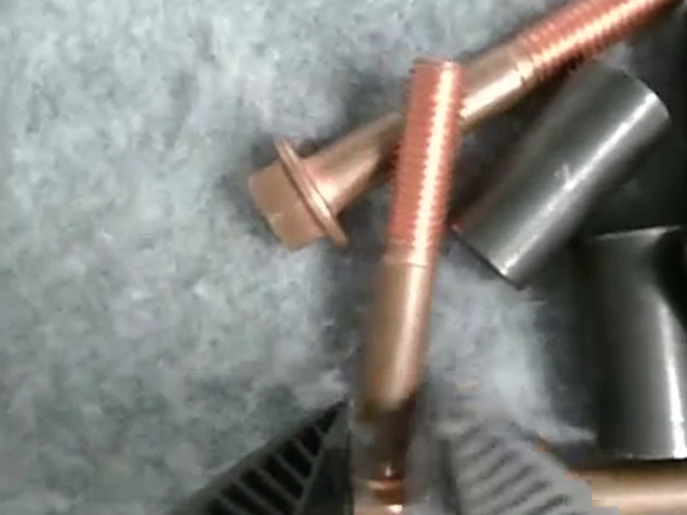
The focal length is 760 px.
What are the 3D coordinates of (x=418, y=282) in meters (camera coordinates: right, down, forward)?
(0.011, 0.004, 0.115)

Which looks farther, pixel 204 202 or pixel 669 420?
pixel 204 202

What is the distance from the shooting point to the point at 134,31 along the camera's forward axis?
0.138 meters

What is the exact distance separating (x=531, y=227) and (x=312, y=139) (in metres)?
0.042

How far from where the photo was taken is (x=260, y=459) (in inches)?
4.47

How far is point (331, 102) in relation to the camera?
13.2 centimetres

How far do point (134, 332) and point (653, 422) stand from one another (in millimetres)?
88

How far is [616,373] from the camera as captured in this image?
0.368 feet

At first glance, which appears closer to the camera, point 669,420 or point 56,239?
point 669,420

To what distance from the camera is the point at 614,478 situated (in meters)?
0.116

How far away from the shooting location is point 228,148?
5.32 inches

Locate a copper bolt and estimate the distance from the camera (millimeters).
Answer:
[406,248], 114 millimeters

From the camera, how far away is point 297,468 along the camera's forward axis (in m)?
0.117

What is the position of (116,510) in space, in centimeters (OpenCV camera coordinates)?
(-4.1, 4.6, 13.8)

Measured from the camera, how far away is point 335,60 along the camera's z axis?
5.22 inches

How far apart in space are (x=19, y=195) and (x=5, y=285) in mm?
16

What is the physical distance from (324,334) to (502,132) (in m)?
0.045
